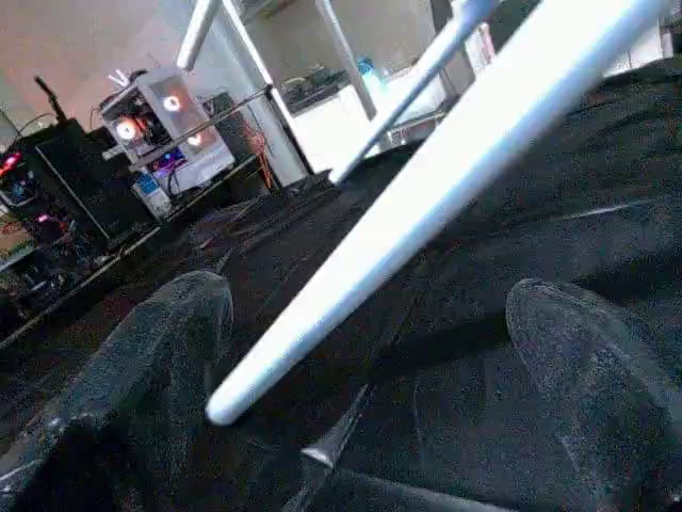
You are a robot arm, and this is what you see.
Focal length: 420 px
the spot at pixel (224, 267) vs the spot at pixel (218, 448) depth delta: 14.0 inches
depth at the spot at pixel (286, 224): 27.2 inches
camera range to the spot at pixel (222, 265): 26.6 inches
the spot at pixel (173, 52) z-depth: 68.3 inches
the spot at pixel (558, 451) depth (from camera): 7.8 inches
